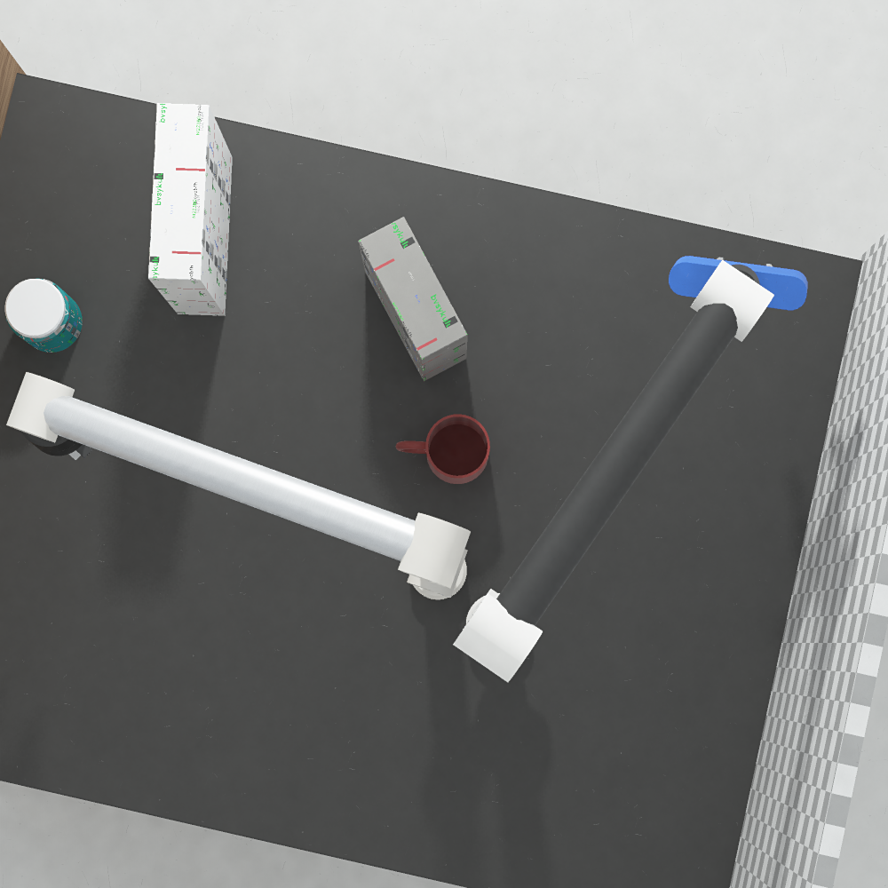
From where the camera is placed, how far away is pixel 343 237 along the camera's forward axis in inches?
112.84

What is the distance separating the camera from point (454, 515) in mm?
2836

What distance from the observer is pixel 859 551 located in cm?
240.8

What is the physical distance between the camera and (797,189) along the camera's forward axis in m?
3.49

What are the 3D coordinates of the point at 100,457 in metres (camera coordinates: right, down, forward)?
(-0.422, 0.017, 2.843)

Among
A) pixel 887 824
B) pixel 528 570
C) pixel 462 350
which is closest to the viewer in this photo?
pixel 528 570

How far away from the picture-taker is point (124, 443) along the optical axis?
2.31 m

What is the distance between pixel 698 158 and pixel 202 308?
100.3cm

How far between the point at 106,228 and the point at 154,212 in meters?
0.30

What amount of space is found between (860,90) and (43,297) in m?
1.39

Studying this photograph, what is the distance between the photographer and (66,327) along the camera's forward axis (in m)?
2.76

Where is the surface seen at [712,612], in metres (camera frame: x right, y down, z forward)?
(0.328, 0.206, 2.825)

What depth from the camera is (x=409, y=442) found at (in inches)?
108.61

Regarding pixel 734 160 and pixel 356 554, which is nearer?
pixel 356 554

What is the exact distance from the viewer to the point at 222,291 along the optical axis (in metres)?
2.82

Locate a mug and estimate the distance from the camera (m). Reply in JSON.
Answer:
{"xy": [454, 448], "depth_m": 2.839}

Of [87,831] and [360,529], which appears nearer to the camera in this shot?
[360,529]

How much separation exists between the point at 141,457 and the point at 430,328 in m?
0.46
